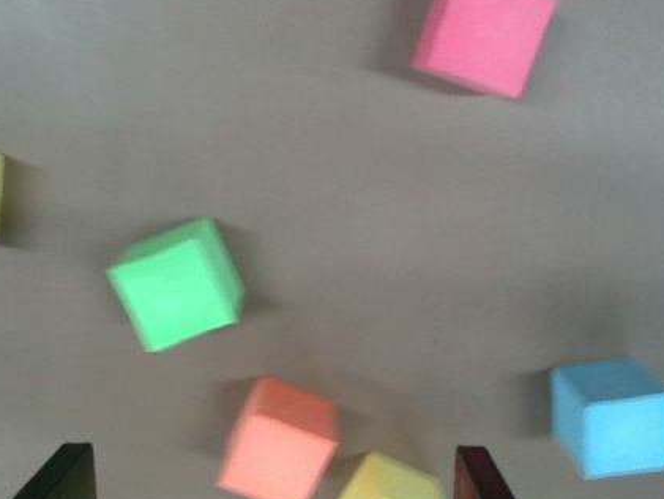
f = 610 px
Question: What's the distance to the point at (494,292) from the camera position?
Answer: around 46.2 centimeters

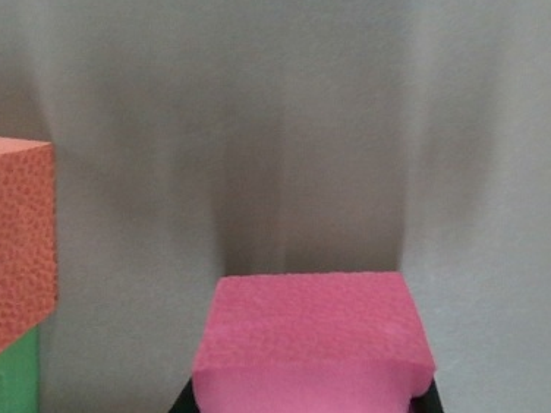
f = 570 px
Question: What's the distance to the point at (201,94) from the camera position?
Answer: around 18.8 centimeters

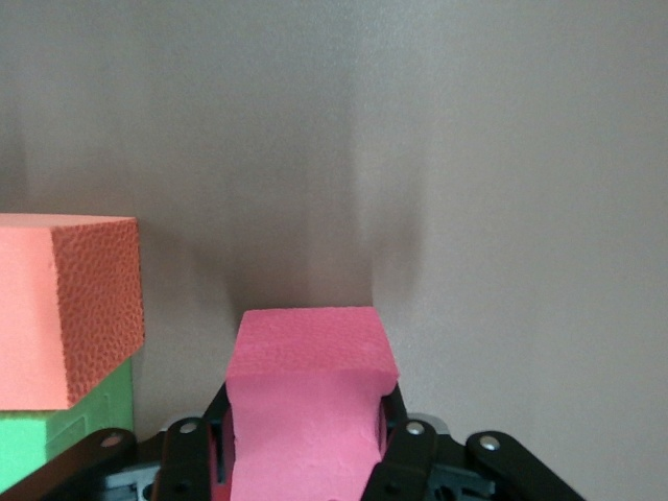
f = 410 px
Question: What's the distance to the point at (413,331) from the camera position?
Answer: around 19.1 centimeters

